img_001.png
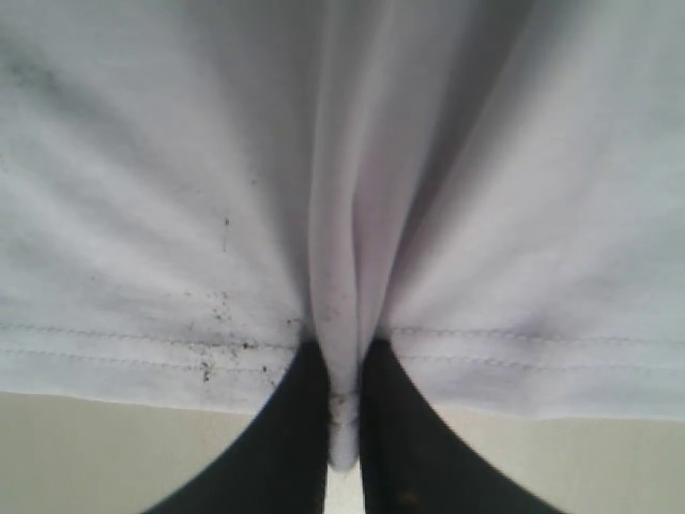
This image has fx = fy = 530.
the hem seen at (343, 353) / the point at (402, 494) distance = 0.04 meters
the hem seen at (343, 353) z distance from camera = 0.11 meters
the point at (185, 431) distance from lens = 0.13 meters
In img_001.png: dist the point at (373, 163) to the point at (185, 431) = 0.08 meters
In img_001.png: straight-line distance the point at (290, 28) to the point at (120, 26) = 0.03 meters
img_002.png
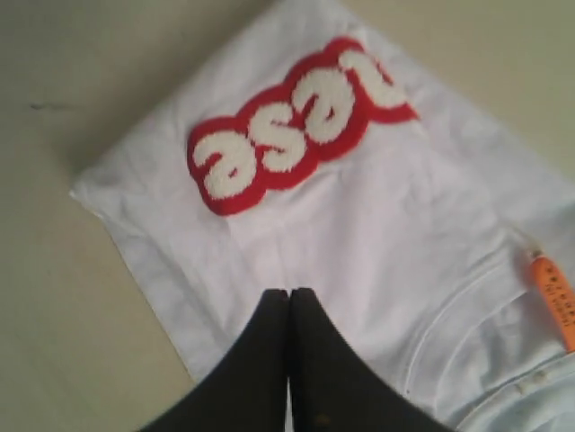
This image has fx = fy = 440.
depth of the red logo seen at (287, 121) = 0.30 meters
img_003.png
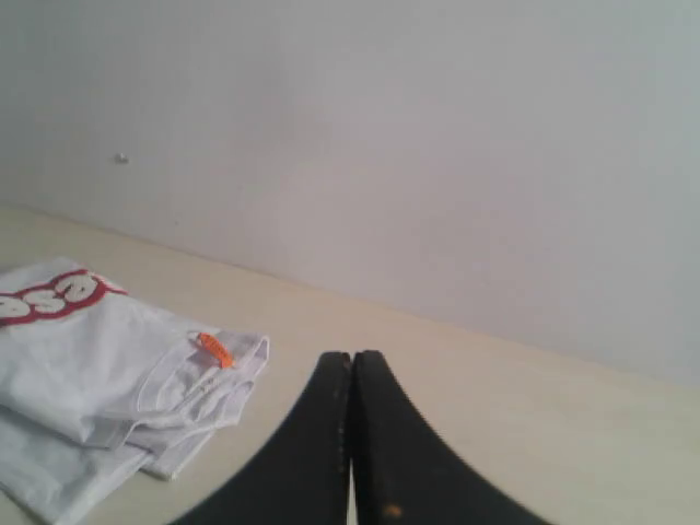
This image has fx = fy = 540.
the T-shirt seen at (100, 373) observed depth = 0.52 meters
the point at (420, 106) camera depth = 0.66 meters
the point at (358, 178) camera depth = 0.72 meters
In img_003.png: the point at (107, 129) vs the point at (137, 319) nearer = the point at (137, 319)
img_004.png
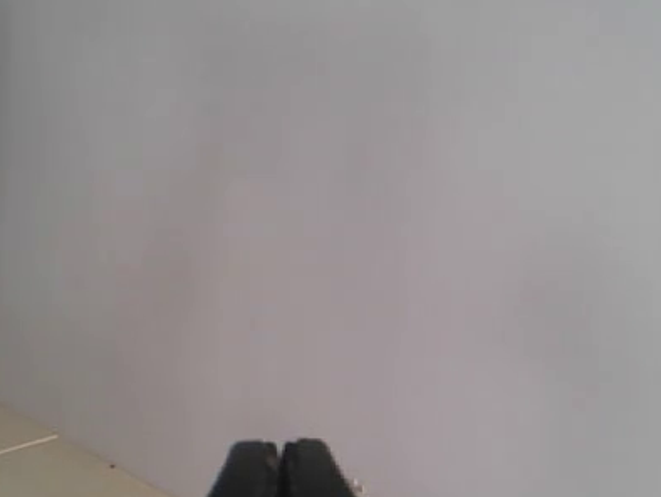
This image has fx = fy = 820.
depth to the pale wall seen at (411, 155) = 0.80 meters
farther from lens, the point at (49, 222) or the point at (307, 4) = the point at (49, 222)
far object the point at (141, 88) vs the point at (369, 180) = the point at (141, 88)
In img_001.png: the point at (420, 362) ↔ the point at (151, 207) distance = 0.06 meters
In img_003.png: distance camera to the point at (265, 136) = 0.72 meters
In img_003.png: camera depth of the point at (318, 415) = 0.09 meters
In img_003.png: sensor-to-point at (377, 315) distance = 0.75 meters
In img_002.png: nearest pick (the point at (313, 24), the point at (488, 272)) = the point at (488, 272)
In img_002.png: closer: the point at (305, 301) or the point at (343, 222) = the point at (305, 301)
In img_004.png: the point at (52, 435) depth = 1.19 meters
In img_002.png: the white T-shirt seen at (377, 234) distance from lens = 0.27 meters
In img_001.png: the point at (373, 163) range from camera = 0.10 meters
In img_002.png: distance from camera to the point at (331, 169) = 0.28 meters
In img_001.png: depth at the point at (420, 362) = 0.11 meters
